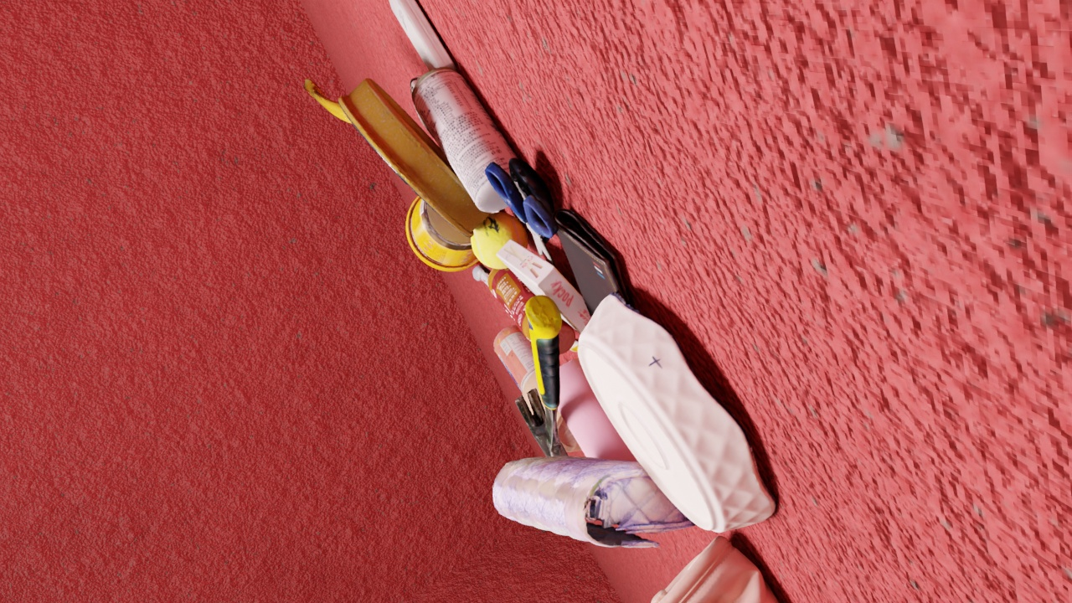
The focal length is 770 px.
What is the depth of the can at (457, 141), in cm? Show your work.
Edge pixels: (423, 75), (508, 207)
True size ≈ 15.3 cm
Size in pixels = sqrt((508 - 423)^2 + (207 - 75)^2) = 157 px
Distance from the camera = focal length * true size / size in pixels = 770 * 15.3 / 157 = 75.0 cm
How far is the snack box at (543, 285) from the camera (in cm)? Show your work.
Edge pixels: (506, 242), (587, 323)
True size ≈ 11.7 cm
Size in pixels = sqrt((587 - 506)^2 + (323 - 242)^2) = 115 px
Distance from the camera = focal length * true size / size in pixels = 770 * 11.7 / 115 = 78.3 cm
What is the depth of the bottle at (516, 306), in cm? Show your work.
Edge pixels: (487, 275), (570, 350)
True size ≈ 13.6 cm
Size in pixels = sqrt((570 - 487)^2 + (350 - 275)^2) = 112 px
Distance from the camera = focal length * true size / size in pixels = 770 * 13.6 / 112 = 93.5 cm
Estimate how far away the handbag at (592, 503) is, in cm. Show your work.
Edge pixels: (493, 505), (691, 522)
True size ≈ 19.2 cm
Size in pixels = sqrt((691 - 493)^2 + (522 - 505)^2) = 199 px
Distance from the camera = focal length * true size / size in pixels = 770 * 19.2 / 199 = 74.3 cm
